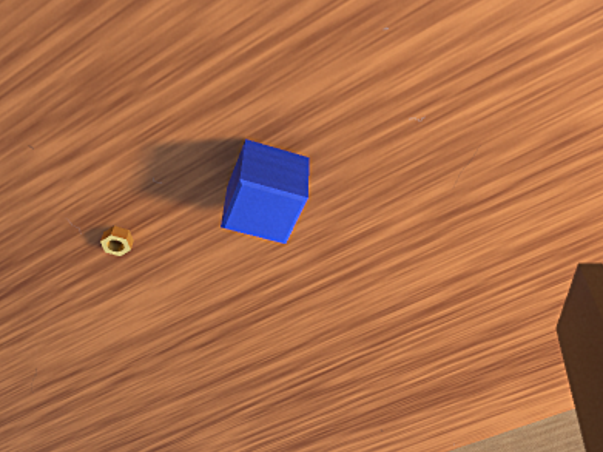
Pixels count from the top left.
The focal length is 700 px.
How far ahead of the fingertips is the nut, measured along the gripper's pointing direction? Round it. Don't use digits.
Ten centimetres
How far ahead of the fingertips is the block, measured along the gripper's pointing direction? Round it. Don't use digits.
Nine centimetres
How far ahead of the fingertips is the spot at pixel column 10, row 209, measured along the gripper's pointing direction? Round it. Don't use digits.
Eleven centimetres
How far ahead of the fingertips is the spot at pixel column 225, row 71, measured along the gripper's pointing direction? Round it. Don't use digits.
Eleven centimetres
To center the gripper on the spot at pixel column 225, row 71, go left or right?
Left
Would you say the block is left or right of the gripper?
Left
